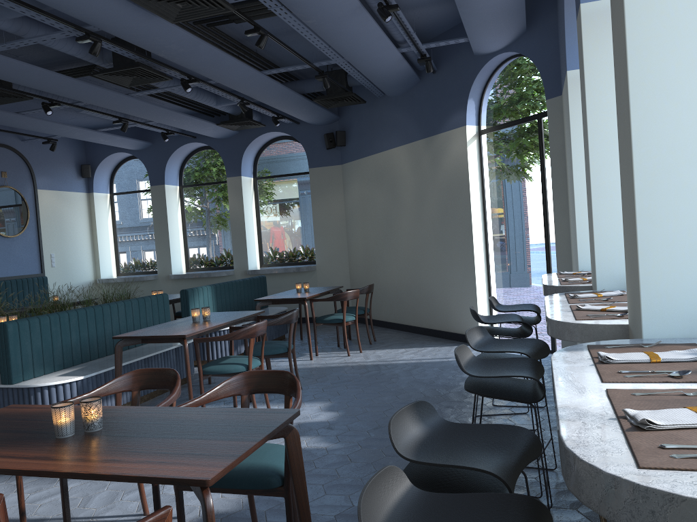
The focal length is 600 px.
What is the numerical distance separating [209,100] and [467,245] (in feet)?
14.5

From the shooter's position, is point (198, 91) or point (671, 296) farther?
point (198, 91)

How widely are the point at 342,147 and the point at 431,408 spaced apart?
8.44 meters

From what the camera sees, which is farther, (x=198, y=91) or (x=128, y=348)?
(x=198, y=91)

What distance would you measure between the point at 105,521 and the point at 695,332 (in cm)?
296

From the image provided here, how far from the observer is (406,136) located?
8.43 meters

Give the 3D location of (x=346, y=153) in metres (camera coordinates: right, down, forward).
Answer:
(-0.04, -1.79, 10.05)

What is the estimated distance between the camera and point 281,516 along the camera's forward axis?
312 centimetres

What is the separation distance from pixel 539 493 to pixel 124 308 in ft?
14.6

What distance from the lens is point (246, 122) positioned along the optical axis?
9850 millimetres

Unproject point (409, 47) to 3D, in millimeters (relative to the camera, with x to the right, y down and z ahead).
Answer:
(677, -2378, 6707)

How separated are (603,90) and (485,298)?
13.8ft

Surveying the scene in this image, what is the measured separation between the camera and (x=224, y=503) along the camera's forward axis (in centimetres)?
333

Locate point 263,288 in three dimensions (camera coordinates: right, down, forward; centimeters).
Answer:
(-129, 42, 921)

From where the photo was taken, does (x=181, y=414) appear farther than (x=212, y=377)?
No

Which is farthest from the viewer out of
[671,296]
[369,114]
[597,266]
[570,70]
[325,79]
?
[369,114]

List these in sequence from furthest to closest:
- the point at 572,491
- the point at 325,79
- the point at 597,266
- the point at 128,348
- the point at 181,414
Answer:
the point at 325,79 → the point at 128,348 → the point at 597,266 → the point at 181,414 → the point at 572,491

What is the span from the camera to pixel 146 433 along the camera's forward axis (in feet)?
7.19

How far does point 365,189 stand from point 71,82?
14.6 feet

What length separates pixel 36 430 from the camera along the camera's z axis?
2.34 meters

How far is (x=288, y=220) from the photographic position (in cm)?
1111

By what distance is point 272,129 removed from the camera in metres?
10.6

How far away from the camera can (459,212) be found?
24.7 ft
